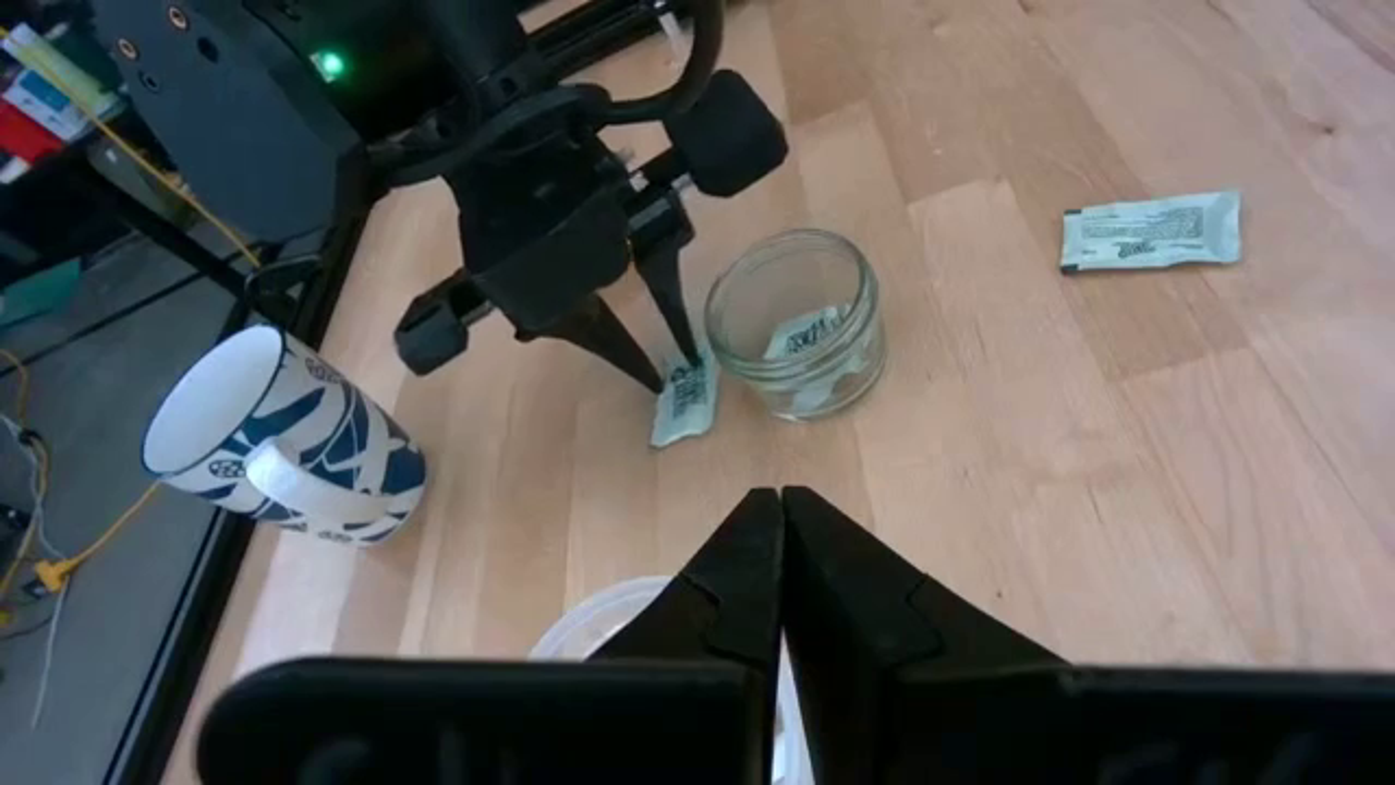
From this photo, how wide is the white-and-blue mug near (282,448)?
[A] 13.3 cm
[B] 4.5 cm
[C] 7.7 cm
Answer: C
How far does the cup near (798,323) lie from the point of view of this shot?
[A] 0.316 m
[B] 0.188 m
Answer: A
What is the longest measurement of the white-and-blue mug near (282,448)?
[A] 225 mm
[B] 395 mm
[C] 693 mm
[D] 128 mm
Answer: D
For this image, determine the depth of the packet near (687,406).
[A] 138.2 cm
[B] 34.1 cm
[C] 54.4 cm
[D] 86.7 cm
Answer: B
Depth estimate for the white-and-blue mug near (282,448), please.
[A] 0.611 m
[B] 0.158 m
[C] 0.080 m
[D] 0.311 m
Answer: D
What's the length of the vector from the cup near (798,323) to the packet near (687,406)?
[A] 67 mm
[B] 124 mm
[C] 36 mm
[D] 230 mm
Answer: A
